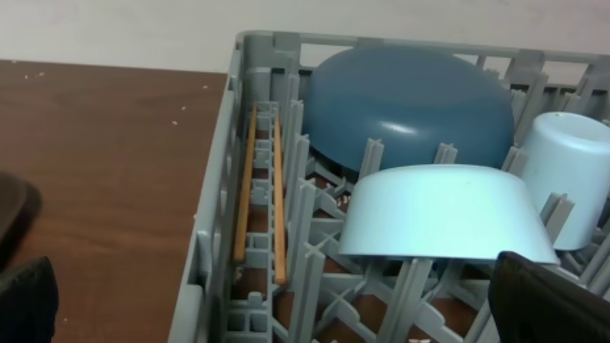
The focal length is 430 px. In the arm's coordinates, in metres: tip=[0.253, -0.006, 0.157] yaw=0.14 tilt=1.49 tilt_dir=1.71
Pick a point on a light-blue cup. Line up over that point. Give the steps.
Light-blue cup: at (573, 170)
Going straight down, the gripper lands: below the picture
Error right in the picture ≈ 0.215 m
Error up in the picture ≈ 0.187 m
Picture right, in the arm's axes = (cos(yaw), sin(yaw)) = (cos(0.14), sin(0.14)) = (0.990, 0.140)
Picture up, in the arm's axes = (-sin(yaw), cos(yaw)) = (-0.140, 0.990)
Move = error right × picture right + error up × picture up = 0.215 × (0.990, 0.140) + 0.187 × (-0.140, 0.990) = (0.187, 0.215) m
Goal = tip + move = (0.253, -0.006) + (0.187, 0.215) = (0.440, 0.209) m
Length of the move = √(0.187² + 0.215²) = 0.285 m
Lined up before the move (within 0.02 m)? 0.285 ≥ 0.02, so no
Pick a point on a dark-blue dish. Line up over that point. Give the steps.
Dark-blue dish: at (409, 104)
Going straight down, the gripper lands: below the picture
Error right in the picture ≈ 0.108 m
Error up in the picture ≈ 0.244 m
Picture right, in the arm's axes = (cos(yaw), sin(yaw)) = (cos(0.14), sin(0.14)) = (0.990, 0.140)
Picture up, in the arm's axes = (-sin(yaw), cos(yaw)) = (-0.140, 0.990)
Move = error right × picture right + error up × picture up = 0.108 × (0.990, 0.140) + 0.244 × (-0.140, 0.990) = (0.073, 0.257) m
Goal = tip + move = (0.253, -0.006) + (0.073, 0.257) = (0.326, 0.251) m
Length of the move = √(0.073² + 0.257²) = 0.267 m
Lined up before the move (within 0.02 m)? 0.267 ≥ 0.02, so no
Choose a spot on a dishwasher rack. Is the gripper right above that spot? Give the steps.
Dishwasher rack: at (201, 255)
Going straight down, the gripper lands: below the picture
Error right in the picture ≈ -0.030 m
Error up in the picture ≈ 0.079 m
Picture right, in the arm's axes = (cos(yaw), sin(yaw)) = (cos(0.14), sin(0.14)) = (0.990, 0.140)
Picture up, in the arm's axes = (-sin(yaw), cos(yaw)) = (-0.140, 0.990)
Move = error right × picture right + error up × picture up = -0.030 × (0.990, 0.140) + 0.079 × (-0.140, 0.990) = (-0.041, 0.074) m
Goal = tip + move = (0.253, -0.006) + (-0.041, 0.074) = (0.212, 0.068) m
Length of the move = √((-0.041)² + 0.074²) = 0.085 m
Lined up (within 0.02 m)? 0.085 ≥ 0.02, so no
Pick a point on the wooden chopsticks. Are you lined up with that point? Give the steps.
Wooden chopsticks: at (246, 196)
Going straight down, the gripper lands: below the picture
Error right in the picture ≈ -0.018 m
Error up in the picture ≈ 0.217 m
Picture right, in the arm's axes = (cos(yaw), sin(yaw)) = (cos(0.14), sin(0.14)) = (0.990, 0.140)
Picture up, in the arm's axes = (-sin(yaw), cos(yaw)) = (-0.140, 0.990)
Move = error right × picture right + error up × picture up = -0.018 × (0.990, 0.140) + 0.217 × (-0.140, 0.990) = (-0.048, 0.212) m
Goal = tip + move = (0.253, -0.006) + (-0.048, 0.212) = (0.205, 0.206) m
Length of the move = √((-0.048)² + 0.212²) = 0.217 m
Lined up (within 0.02 m)? 0.217 ≥ 0.02, so no
